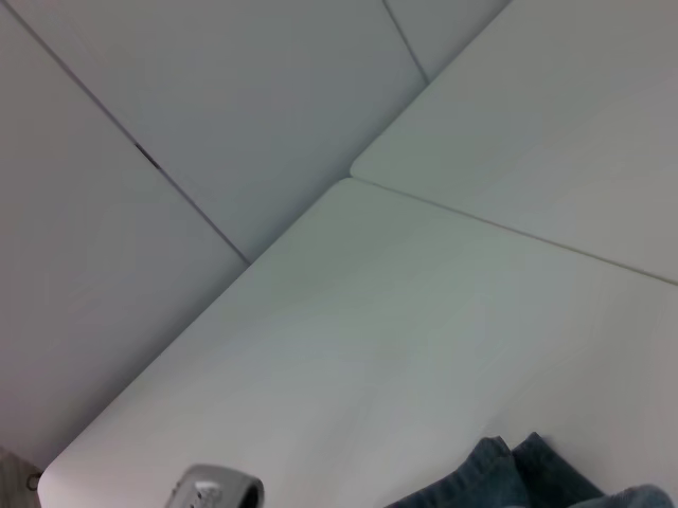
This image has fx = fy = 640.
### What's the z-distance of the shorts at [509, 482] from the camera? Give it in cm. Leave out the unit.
46

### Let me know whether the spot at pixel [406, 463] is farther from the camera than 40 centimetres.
Yes

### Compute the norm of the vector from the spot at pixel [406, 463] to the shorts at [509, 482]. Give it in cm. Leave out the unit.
11

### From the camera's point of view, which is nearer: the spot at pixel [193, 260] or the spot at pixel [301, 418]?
spot at pixel [301, 418]

